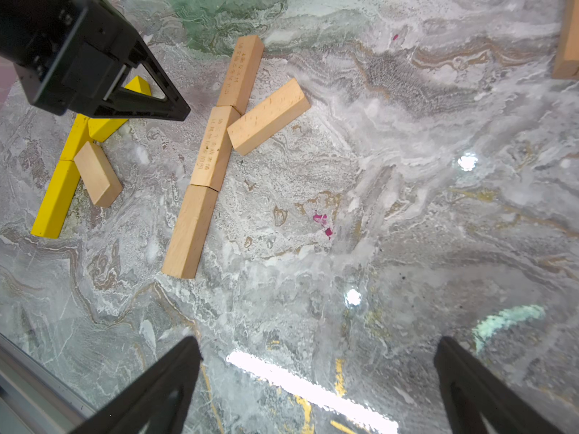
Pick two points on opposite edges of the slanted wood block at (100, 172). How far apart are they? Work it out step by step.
Real size ≈ 3.7 cm
Opposite edges: (83, 182), (111, 167)
Size in pixels = √((111 - 83)² + (182 - 167)²) = 32 px
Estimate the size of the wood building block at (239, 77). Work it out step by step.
Real size ≈ 7.3 cm
Opposite edges: (231, 105), (253, 35)
Size in pixels = √((253 - 231)² + (105 - 35)²) = 73 px
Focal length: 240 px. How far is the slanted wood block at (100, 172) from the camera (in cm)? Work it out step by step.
Depth = focal length × real size / size in pixels = 240 × 3.7 / 32 = 27.8 cm
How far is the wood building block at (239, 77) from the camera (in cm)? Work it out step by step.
Depth = focal length × real size / size in pixels = 240 × 7.3 / 73 = 24.0 cm
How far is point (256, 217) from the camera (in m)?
0.207
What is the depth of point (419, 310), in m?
0.149
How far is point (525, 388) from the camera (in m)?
0.125
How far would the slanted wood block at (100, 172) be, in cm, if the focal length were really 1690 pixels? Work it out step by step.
Depth = focal length × real size / size in pixels = 1690 × 3.7 / 32 = 195.4 cm
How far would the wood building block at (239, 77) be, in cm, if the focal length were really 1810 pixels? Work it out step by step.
Depth = focal length × real size / size in pixels = 1810 × 7.3 / 73 = 181.0 cm
